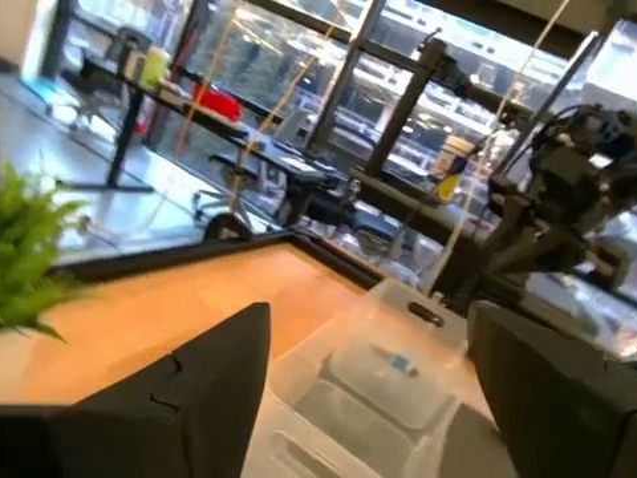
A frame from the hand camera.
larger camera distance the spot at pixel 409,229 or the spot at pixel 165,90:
the spot at pixel 165,90
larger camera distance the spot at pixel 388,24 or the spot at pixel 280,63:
the spot at pixel 280,63
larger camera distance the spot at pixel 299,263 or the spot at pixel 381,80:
the spot at pixel 381,80
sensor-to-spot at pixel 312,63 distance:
3.3 m
